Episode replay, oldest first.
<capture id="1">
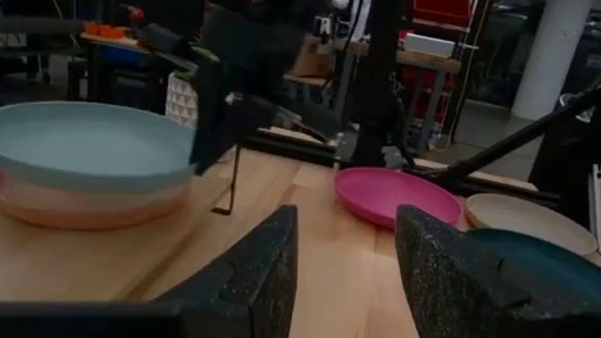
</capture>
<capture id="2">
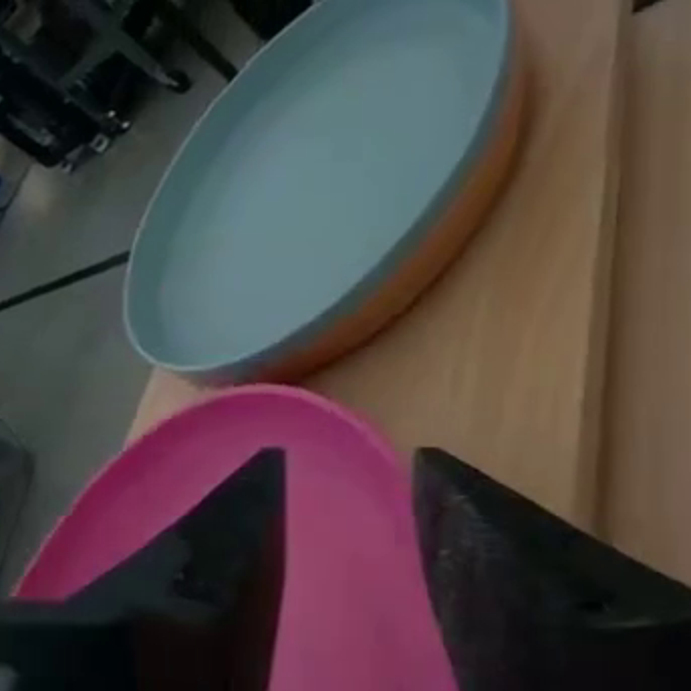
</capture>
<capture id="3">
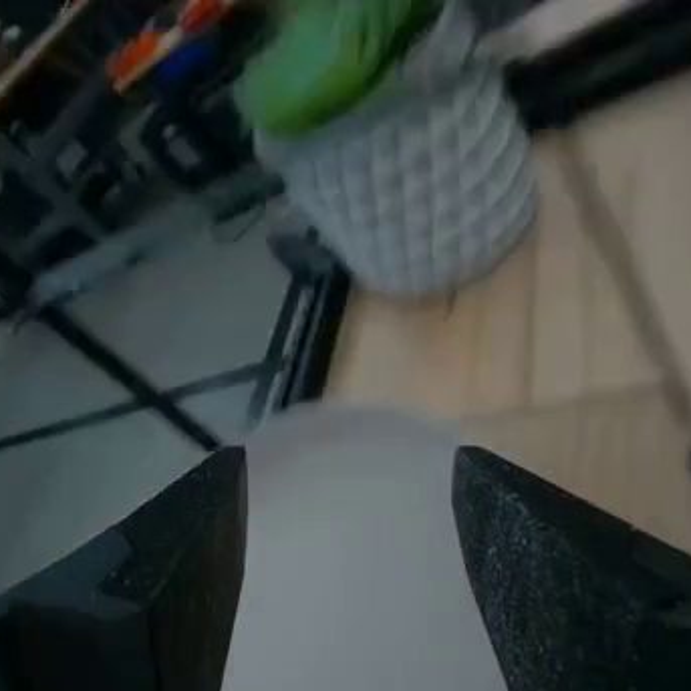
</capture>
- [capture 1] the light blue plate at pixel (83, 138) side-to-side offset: left: 26 cm
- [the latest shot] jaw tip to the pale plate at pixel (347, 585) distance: 14 cm
